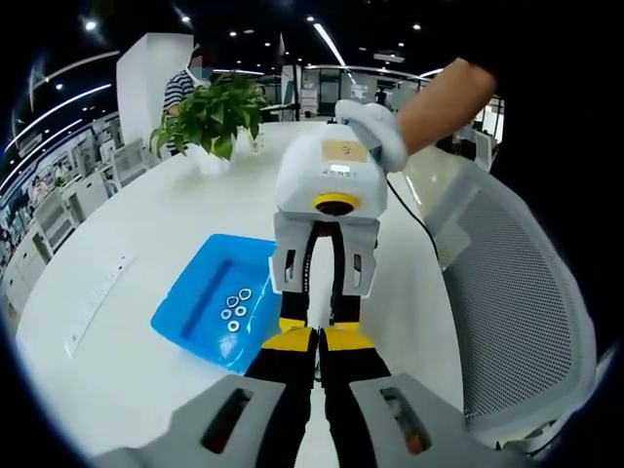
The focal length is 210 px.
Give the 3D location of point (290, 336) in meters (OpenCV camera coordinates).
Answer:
(-0.014, 0.052, 0.097)

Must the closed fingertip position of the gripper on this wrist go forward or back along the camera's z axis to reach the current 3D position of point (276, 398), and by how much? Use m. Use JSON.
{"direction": "back", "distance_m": 0.068}

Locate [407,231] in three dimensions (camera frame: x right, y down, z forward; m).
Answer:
(0.175, -0.007, 0.373)

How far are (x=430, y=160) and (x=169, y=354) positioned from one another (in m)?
4.57

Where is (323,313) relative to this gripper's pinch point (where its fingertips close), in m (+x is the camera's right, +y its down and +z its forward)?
(0.004, 0.038, 0.127)

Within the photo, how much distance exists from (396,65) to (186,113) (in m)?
6.34

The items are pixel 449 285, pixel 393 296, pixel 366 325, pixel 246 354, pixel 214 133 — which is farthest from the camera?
pixel 214 133

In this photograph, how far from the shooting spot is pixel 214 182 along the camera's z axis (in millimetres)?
563

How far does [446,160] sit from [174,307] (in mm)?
4994

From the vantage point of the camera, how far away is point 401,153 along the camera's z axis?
0.12 metres

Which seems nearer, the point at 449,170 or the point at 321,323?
the point at 321,323

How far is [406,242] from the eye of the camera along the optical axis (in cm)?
34.8

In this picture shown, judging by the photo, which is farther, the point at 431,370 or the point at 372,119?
the point at 431,370

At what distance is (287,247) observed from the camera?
165mm

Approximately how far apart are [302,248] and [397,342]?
16.2cm

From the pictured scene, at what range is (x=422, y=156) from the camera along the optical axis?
3.75 m

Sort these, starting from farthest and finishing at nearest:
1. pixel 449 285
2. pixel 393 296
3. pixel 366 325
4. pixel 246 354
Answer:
pixel 449 285
pixel 393 296
pixel 366 325
pixel 246 354

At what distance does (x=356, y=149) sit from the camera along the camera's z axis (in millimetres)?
108

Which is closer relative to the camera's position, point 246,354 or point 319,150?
point 319,150

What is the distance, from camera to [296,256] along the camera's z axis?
0.539 feet

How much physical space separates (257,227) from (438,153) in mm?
5205

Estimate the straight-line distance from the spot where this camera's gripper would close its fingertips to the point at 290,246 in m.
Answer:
0.07

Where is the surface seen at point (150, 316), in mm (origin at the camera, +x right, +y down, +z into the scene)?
(-245, 119, 213)

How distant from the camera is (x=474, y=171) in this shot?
0.29 metres

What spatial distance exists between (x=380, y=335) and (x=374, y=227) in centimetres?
13.7

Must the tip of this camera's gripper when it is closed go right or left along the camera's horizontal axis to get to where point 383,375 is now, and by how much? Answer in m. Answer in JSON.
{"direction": "right", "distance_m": 0.020}

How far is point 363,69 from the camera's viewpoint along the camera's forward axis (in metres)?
4.40
